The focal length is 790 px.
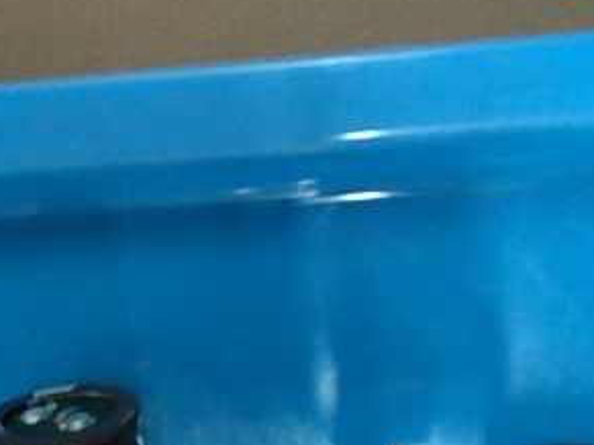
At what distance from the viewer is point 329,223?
0.494 ft

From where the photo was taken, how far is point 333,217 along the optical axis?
0.494 ft

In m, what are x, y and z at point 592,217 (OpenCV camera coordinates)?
(0.054, -0.001, 0.153)

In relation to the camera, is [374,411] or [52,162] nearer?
[52,162]

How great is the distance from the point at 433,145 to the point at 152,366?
2.75 inches

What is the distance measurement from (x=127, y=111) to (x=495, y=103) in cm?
5.4

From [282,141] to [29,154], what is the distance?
0.038 metres

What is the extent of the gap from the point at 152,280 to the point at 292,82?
5.3cm

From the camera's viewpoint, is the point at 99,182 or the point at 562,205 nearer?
the point at 99,182

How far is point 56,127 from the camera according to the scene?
0.116 m

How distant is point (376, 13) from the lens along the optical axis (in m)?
0.148

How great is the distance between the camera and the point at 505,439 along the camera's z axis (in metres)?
0.160

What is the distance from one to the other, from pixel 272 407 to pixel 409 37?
0.075m

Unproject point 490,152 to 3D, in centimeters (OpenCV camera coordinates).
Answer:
(3.1, -1.1, 13.5)

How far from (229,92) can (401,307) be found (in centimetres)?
5.9

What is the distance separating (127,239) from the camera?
0.149 meters

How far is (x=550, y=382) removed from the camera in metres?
0.158

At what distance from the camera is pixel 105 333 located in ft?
0.499

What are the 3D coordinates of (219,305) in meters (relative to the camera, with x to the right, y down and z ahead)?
(-0.015, 0.016, 0.152)

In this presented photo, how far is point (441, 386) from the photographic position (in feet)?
0.516

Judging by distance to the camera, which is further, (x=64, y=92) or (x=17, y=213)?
(x=17, y=213)
